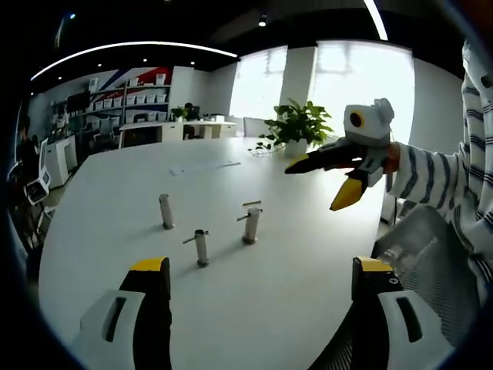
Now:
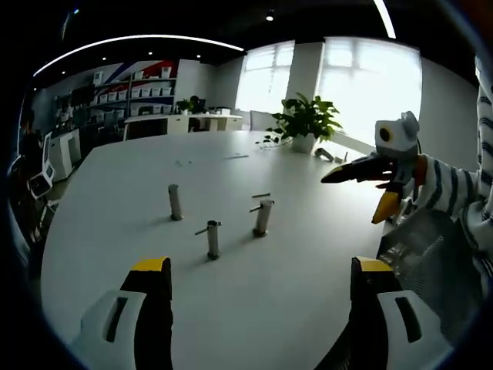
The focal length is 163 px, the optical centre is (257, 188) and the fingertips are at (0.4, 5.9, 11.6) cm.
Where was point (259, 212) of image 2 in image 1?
[247, 220]
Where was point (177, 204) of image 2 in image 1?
[168, 213]
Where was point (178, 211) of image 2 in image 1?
[169, 220]
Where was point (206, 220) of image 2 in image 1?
[194, 229]
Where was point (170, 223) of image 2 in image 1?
[162, 231]
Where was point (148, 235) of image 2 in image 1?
[140, 243]
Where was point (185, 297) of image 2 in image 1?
[176, 303]
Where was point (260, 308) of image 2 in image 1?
[249, 314]
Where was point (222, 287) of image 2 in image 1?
[211, 294]
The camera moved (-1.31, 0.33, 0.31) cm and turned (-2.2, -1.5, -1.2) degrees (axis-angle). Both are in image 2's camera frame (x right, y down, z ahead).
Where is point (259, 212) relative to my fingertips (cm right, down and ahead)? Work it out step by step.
Match in image 1: (247, 220)
Lens distortion: small
Corrected for the turn = (247, 220) rotated by (2.2, 1.5, 1.2) degrees = (251, 213)
Shift in x = 251 - 259 = -8 px, too small to triangulate
Estimated depth ≈ 25.9 cm
Right of the camera = (x - centre x) * depth / focal length = (259 - 257) * 25.9 / 163 = 0.3 cm
Down from the camera = (y - centre y) * depth / focal length = (212 - 188) * 25.9 / 163 = 3.8 cm
Offset = (right, down, depth) - fingertips = (0.3, 3.8, 25.9) - (0.4, 5.9, 11.6) = (-0.1, -2.1, 14.3) cm
Between the fingers? no
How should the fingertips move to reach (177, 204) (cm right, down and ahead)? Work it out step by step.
Match in image 1: (168, 213)
Lens distortion: too large to triangulate
Estimated depth ≈ 26.1 cm
Right of the camera ≈ -14.1 cm
Down from the camera ≈ 2.8 cm
Offset = (right, down, depth) - fingertips = (-14.1, 2.8, 26.1) - (0.4, 5.9, 11.6) = (-14.5, -3.1, 14.5) cm
Between the fingers? no
